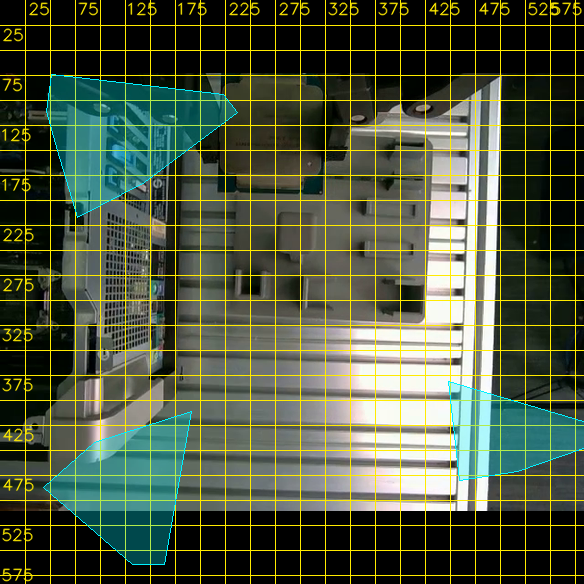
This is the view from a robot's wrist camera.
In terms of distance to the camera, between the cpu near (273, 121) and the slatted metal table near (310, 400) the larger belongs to the slatted metal table.
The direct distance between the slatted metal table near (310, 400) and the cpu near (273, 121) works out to thirteen inches.
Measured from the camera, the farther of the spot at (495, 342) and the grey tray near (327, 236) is the spot at (495, 342).
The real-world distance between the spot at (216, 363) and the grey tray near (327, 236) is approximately eight inches.
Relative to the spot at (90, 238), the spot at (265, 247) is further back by six inches.
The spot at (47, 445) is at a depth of ten inches.
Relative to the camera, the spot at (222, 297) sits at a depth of sixteen inches.
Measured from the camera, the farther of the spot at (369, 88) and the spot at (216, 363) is the spot at (216, 363).
